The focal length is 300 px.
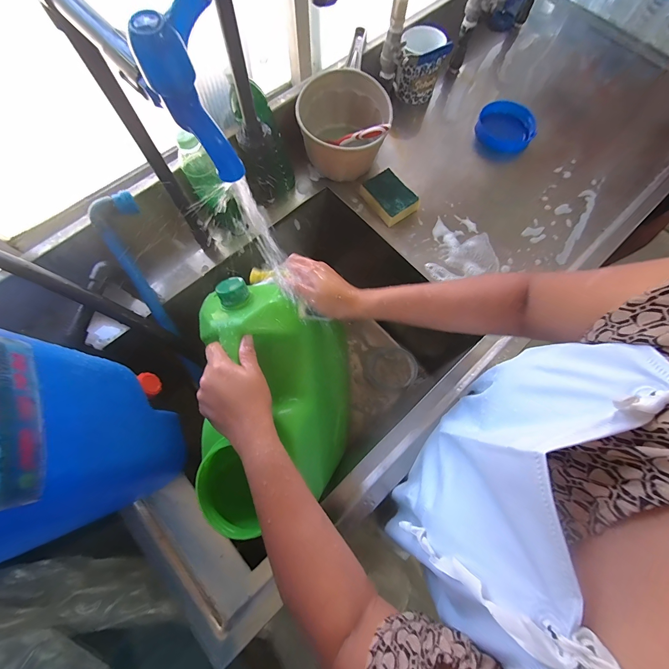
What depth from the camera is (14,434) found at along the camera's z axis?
209mm

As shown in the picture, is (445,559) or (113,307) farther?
(113,307)

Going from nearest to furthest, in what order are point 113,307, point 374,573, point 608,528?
point 608,528 → point 113,307 → point 374,573

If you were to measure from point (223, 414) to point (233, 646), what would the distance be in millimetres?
306

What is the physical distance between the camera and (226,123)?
1.718ft

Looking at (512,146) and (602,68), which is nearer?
(512,146)

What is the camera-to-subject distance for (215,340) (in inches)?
15.04

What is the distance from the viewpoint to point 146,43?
165 mm

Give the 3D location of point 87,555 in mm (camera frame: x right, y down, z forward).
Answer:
(-346, 310, 428)

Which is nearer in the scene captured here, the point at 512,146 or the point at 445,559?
the point at 445,559

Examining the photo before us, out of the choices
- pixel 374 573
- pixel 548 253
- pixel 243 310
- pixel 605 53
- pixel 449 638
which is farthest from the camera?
pixel 605 53

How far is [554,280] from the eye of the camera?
12.89 inches

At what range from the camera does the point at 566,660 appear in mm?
147

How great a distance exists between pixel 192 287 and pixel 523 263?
61.9 cm

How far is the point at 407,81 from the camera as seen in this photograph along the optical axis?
2.120 ft

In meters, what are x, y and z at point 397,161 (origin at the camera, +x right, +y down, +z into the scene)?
(0.132, -0.362, 0.637)

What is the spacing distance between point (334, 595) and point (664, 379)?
0.972 ft

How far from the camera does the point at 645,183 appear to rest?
635 millimetres

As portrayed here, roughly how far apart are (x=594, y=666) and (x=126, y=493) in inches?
16.86

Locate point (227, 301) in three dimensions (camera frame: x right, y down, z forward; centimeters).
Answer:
(-13.4, -4.2, 38.1)

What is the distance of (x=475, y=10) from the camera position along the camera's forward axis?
0.611m

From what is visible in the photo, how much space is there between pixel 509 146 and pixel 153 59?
70.7 cm

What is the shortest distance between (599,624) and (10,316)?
2.497ft
